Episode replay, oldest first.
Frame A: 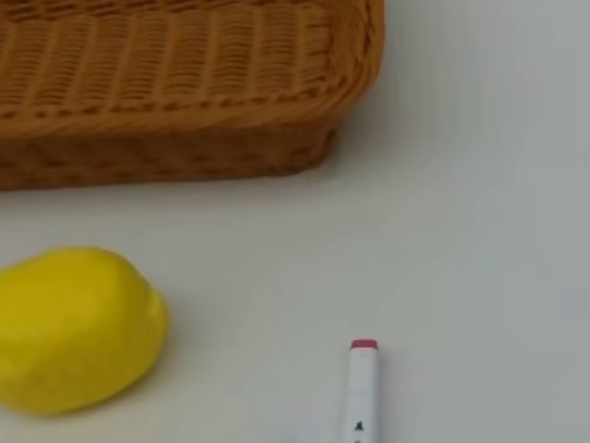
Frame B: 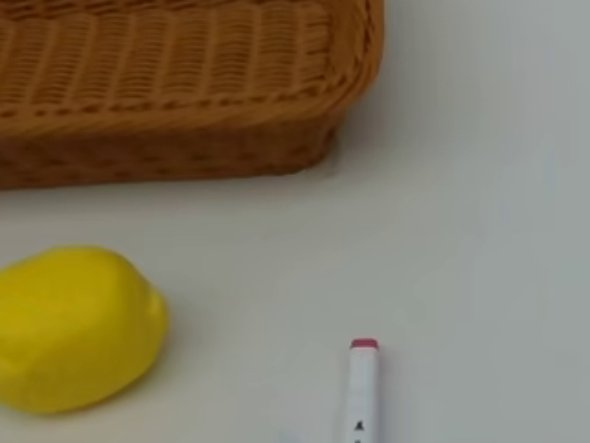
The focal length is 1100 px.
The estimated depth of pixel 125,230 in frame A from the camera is 55 centimetres.
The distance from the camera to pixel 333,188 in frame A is 55 centimetres.
